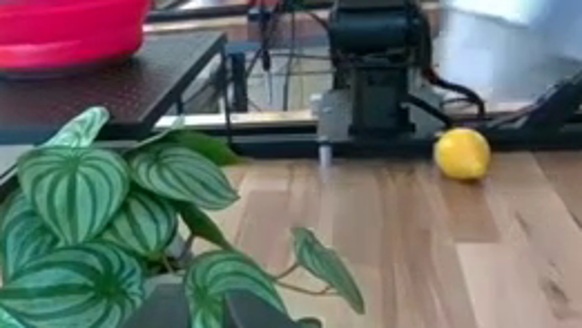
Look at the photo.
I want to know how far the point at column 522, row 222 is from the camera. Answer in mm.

Looks like 633 millimetres.

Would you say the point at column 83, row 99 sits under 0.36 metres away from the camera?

no

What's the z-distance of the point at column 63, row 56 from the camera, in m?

0.599 metres or so.

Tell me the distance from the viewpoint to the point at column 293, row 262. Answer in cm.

Somewhere near 58.0 centimetres.

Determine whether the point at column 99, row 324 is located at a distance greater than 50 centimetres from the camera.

no

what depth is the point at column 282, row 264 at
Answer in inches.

It's 22.7 inches away.

